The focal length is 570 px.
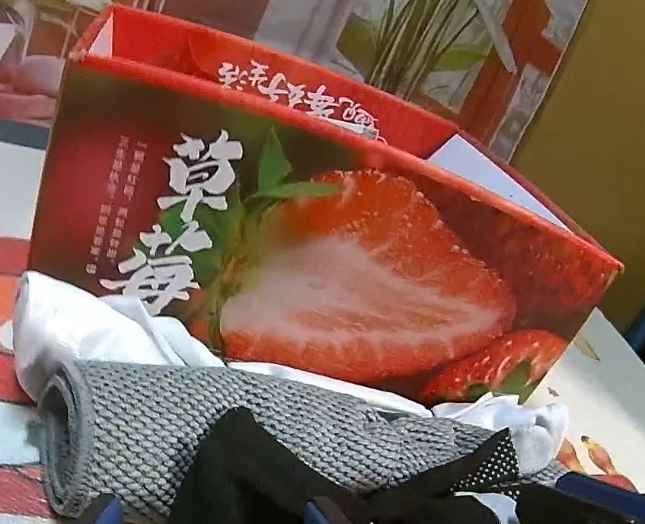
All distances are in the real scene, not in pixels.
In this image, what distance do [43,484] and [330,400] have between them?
115mm

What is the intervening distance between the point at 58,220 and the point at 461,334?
199mm

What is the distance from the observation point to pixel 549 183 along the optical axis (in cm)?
75.3

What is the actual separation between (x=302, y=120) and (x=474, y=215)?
0.294 feet

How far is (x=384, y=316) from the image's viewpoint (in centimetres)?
26.6

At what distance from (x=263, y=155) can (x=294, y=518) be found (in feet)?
0.426

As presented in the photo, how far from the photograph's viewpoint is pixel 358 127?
1.459 ft

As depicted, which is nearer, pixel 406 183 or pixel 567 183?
pixel 406 183

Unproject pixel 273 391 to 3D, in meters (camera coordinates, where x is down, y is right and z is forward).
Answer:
(0.050, -0.018, 0.214)

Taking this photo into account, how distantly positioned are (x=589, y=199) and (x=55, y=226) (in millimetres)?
722

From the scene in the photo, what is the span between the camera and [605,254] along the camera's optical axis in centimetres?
28.7

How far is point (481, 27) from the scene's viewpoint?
0.646m

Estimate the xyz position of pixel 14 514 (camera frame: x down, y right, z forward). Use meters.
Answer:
(0.080, -0.098, 0.151)

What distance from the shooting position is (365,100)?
43.7 cm

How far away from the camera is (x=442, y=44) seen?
2.124 ft

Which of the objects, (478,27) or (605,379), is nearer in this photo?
(605,379)

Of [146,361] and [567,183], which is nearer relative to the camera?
[146,361]

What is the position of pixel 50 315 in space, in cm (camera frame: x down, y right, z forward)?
(1.7, -9.4, 18.1)

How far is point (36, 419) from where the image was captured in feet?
0.619

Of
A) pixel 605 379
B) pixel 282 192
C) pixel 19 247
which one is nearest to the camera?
pixel 282 192

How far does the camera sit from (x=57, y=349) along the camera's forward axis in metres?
0.180

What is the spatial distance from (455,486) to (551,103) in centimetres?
64.3

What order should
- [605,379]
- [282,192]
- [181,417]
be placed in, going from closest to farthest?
[181,417]
[282,192]
[605,379]
